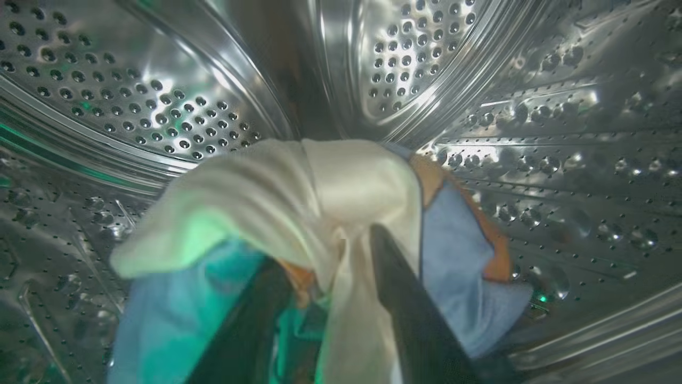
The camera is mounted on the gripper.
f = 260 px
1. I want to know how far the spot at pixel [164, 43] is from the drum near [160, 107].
6.6cm
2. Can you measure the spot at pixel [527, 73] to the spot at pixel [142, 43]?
32.8cm
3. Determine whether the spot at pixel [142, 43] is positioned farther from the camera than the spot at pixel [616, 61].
yes
